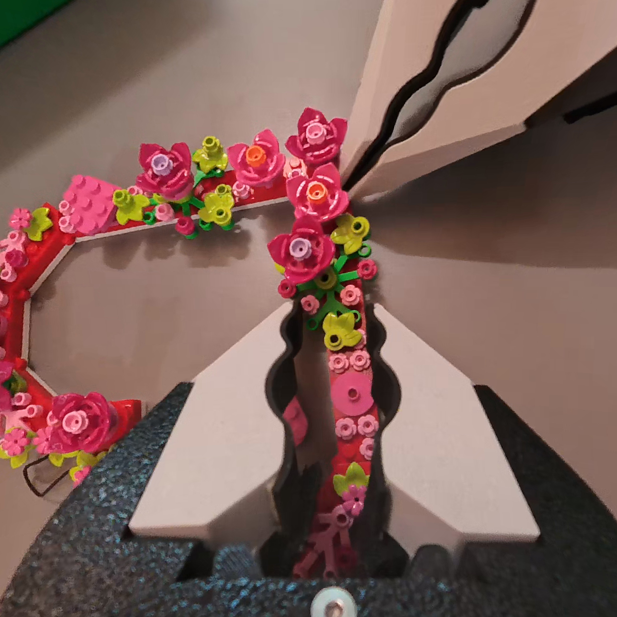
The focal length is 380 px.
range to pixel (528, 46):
113 mm
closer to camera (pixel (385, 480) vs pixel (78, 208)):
pixel (385, 480)
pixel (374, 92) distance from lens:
133 mm
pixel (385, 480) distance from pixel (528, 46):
124 mm
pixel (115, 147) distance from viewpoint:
204 mm
